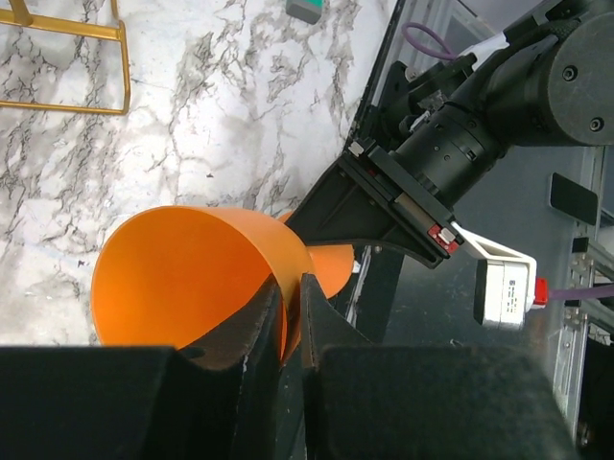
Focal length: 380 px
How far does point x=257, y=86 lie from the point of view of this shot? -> 45.4cm
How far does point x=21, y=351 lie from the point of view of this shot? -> 3.3cm
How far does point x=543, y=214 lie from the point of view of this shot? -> 69.5cm
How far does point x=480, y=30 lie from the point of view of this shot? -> 67.2cm
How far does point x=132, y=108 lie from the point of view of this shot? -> 38.5cm
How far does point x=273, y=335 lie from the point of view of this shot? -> 10.9cm
